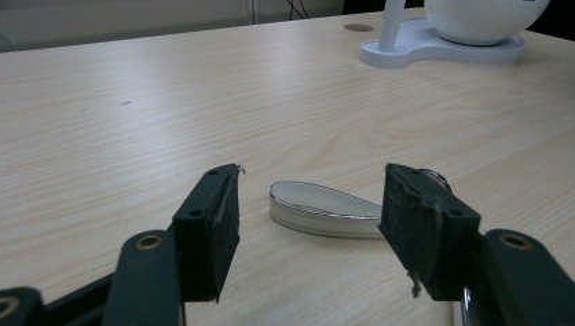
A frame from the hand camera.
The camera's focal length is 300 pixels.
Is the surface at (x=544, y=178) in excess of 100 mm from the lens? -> yes
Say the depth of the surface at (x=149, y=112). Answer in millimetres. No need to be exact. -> roughly 249 mm
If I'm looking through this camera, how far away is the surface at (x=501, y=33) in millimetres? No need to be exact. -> roughly 348 mm
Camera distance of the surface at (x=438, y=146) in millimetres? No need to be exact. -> roughly 221 mm
